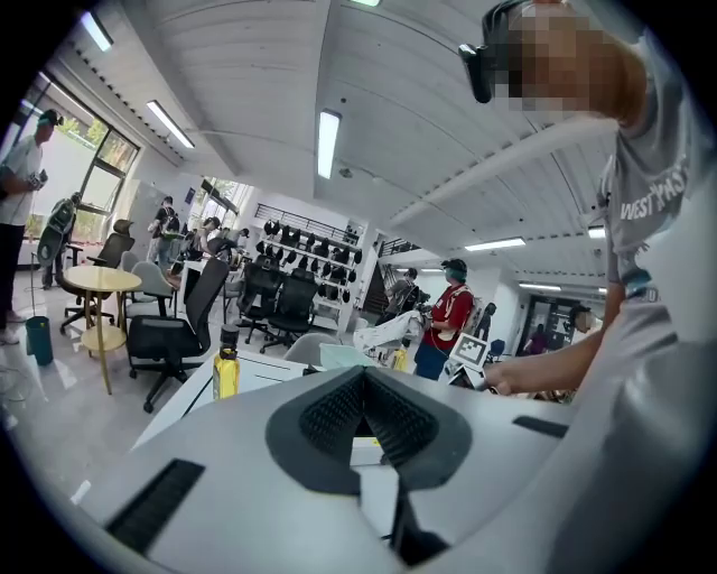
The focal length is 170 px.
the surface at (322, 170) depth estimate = 6.9 feet
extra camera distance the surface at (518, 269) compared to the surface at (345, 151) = 5.5 feet
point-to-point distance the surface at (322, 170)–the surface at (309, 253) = 4.8 feet
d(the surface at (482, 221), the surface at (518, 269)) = 8.4 feet
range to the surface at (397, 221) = 11.8 feet
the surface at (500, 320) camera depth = 13.2 feet
